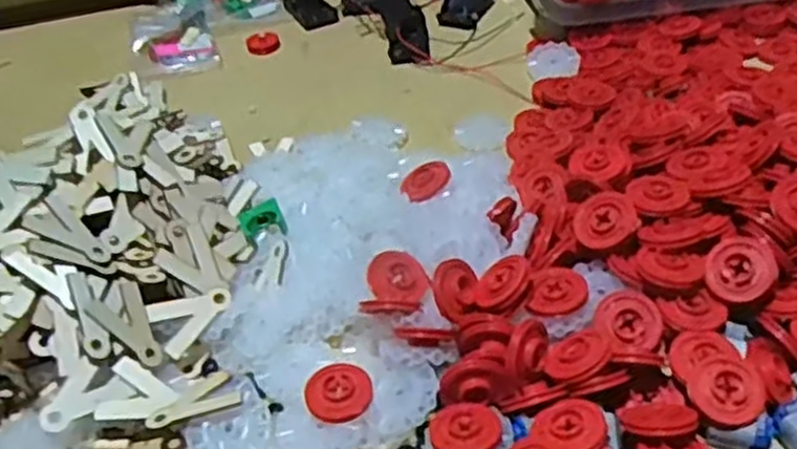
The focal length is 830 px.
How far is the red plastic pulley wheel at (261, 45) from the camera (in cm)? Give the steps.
Opposite edges: (245, 43), (281, 43)
Real size: about 3.1 cm
Size in pixels = 281 - 245 = 36 px
Distance = focal length * real size / size in pixels = 830 * 3.1 / 36 = 71.5 cm
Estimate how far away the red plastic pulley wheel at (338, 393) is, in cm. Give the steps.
Opposite edges: (303, 393), (373, 393)
Real size: about 3.4 cm
Size in pixels = 373 - 303 = 70 px
Distance = focal length * real size / size in pixels = 830 * 3.4 / 70 = 40.3 cm
